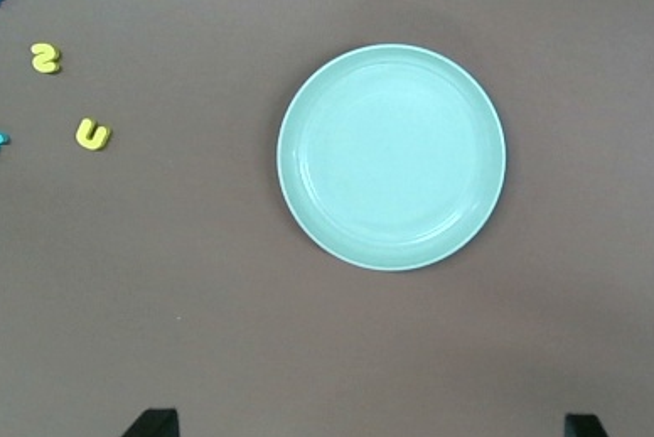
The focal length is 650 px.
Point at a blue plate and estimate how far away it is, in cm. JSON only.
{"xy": [391, 145], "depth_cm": 58.7}
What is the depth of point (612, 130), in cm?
59.7
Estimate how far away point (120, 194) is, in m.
0.59
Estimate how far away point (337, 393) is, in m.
0.63
